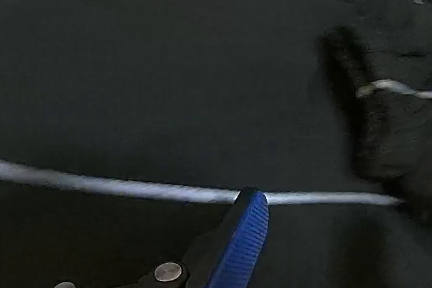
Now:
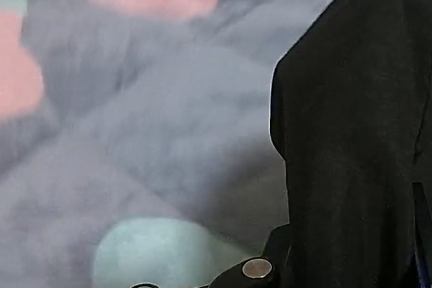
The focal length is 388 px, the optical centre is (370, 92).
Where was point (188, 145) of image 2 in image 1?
out of view
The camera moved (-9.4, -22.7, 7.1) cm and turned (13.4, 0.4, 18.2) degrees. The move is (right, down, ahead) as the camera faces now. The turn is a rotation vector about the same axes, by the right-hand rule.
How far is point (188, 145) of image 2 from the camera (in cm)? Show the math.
In image 1: out of view, so can't triangulate
Estimated depth ≈ 32.2 cm
